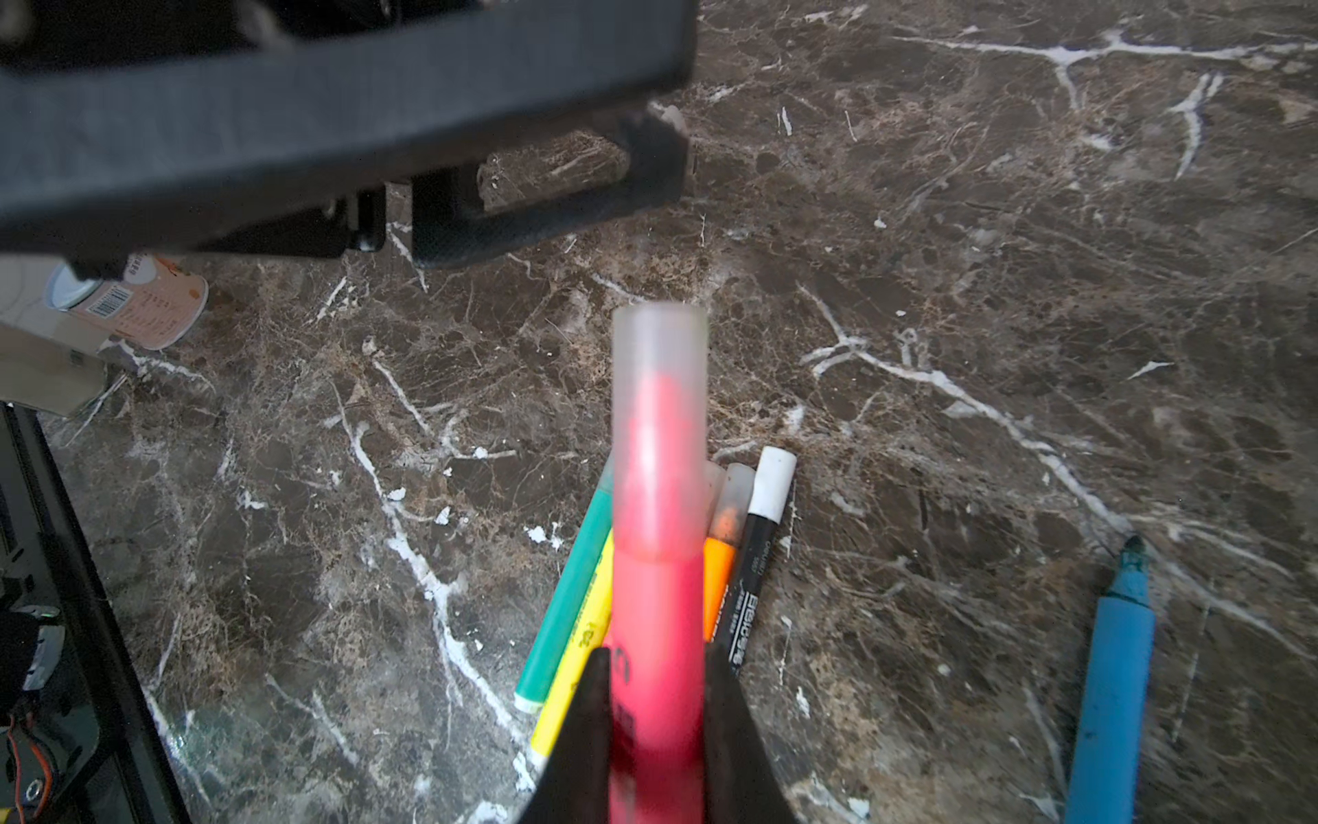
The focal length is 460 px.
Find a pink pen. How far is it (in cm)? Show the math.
Pixel: (661, 496)
Edges: (614, 563), (703, 564)
Size in the image = √((703 - 614)² + (564 - 563)²) = 89 px
True size ≈ 1.5 cm
Distance = focal length · true size / size in the image = 460 · 1.5 / 89 = 7.8 cm
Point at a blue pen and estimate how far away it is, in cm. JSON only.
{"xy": [1105, 765], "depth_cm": 15.2}
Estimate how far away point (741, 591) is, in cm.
20.0
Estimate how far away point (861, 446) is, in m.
0.223
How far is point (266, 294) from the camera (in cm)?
39.8
